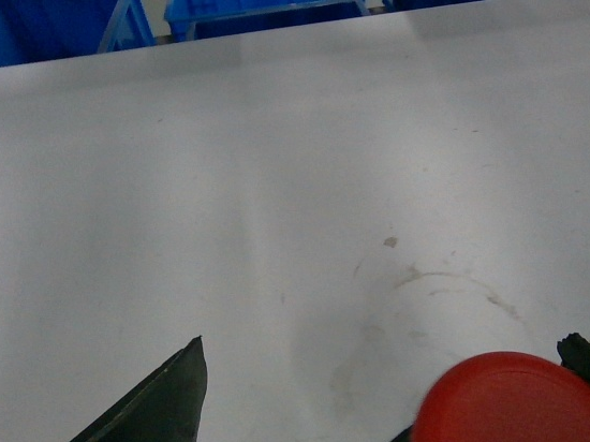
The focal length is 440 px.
[request] Identify whether the red button at pixel (524,433) is left or right of the gripper in the image.
[reply] Right
